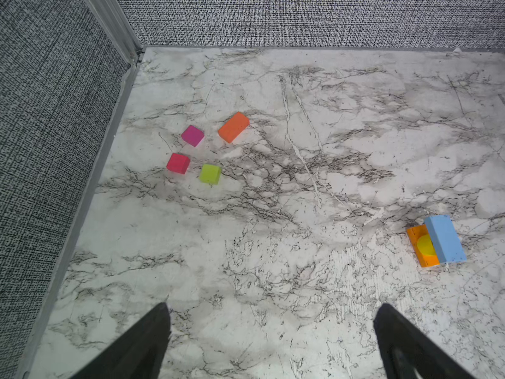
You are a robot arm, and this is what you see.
Operator: Taking x as the pixel column, increasing rightward, which object would argmax over x return: the yellow-green block at (211, 171) or the light blue block at (440, 228)?
Robot: the light blue block
Operator: The arm must reach the orange base block at (428, 261), starting from the yellow-green block at (211, 171); which direction across the image is that, left or right?
Robot: right
Operator: If you stood facing the lens, would the magenta block at (192, 136) be on your right compared to the orange base block at (428, 261)?
Robot: yes
Operator: Should a centred tool travel away from or towards the right side of the frame to grab the light blue block at (440, 228)?
Robot: towards
